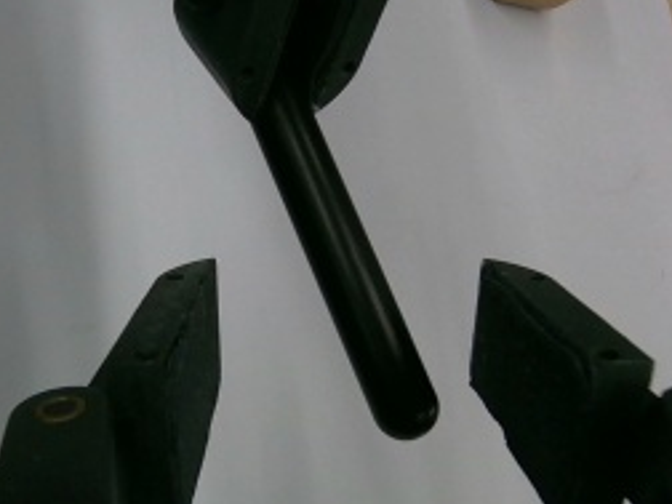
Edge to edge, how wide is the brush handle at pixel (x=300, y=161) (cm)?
1.1 cm
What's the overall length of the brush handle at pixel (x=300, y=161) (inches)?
2.7 in
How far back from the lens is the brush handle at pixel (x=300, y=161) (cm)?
10.8 cm
